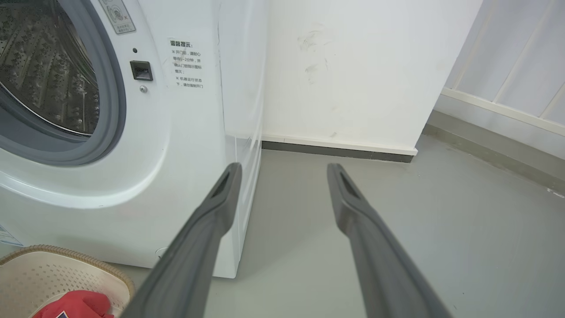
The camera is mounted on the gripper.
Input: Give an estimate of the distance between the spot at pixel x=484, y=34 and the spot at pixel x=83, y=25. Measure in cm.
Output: 158 centimetres.
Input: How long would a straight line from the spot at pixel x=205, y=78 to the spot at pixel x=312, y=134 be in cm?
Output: 75 centimetres.
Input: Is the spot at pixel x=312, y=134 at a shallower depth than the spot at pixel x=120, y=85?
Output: No.
